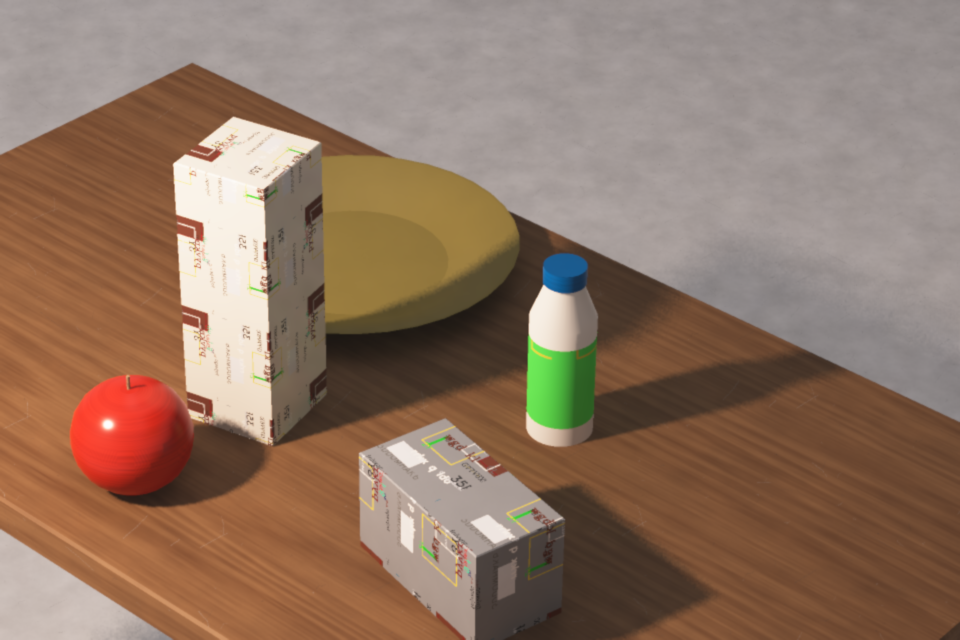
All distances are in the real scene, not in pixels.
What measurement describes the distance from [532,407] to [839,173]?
6.698 ft

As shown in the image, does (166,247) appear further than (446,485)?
Yes

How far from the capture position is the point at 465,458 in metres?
1.740

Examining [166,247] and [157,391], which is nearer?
[157,391]

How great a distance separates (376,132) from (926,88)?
0.833 metres

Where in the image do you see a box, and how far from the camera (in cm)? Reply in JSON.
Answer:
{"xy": [252, 279], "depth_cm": 180.7}

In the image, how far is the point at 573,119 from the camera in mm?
3964

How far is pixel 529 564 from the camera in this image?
5.546 ft

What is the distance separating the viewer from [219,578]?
1.758 meters

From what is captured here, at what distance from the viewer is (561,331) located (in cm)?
183.0

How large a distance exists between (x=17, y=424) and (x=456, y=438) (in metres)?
0.338

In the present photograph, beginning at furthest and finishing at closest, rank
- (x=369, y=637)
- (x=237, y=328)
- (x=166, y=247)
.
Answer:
(x=166, y=247), (x=237, y=328), (x=369, y=637)

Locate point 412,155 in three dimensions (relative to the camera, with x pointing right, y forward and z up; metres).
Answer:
(-0.096, 3.871, 0.235)

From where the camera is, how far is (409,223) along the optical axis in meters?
2.117

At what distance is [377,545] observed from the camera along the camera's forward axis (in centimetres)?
176.5

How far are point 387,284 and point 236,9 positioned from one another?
2265mm

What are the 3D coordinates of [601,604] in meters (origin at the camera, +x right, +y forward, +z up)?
(0.078, 1.741, -0.183)

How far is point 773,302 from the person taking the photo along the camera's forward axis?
3.565 metres
